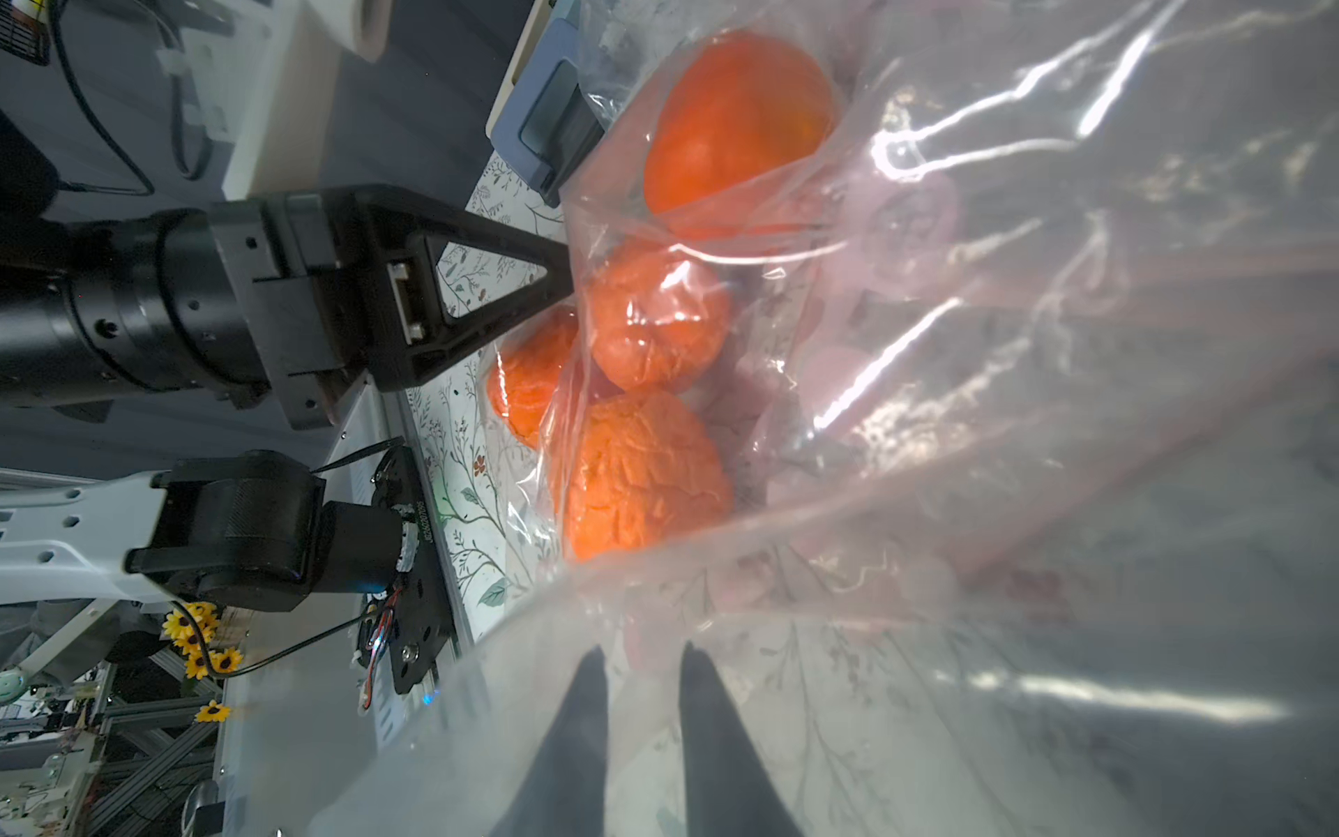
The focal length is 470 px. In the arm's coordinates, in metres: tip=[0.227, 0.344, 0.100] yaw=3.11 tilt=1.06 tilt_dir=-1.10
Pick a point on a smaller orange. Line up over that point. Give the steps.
Smaller orange: at (676, 347)
Going straight down, the gripper lands at: (826, 661)
Error right in the image ≈ -0.016 m
Error up in the image ≈ 0.093 m
Image right, in the arm's axes = (cos(yaw), sin(yaw)) = (cos(3.11), sin(3.11)) = (-1.000, 0.032)
Image up, in the arm's axes = (-sin(yaw), cos(yaw)) = (-0.032, -1.000)
Move = error right × image right + error up × image up = -0.016 × (-1.000, 0.032) + 0.093 × (-0.032, -1.000) = (0.013, -0.094) m
Target = tip + move = (0.227, 0.344) + (0.013, -0.094) = (0.240, 0.250) m
Distance to move = √(0.013² + (-0.094)²) = 0.095 m
Lined up already (within 0.02 m)? 0.095 ≥ 0.02, so no
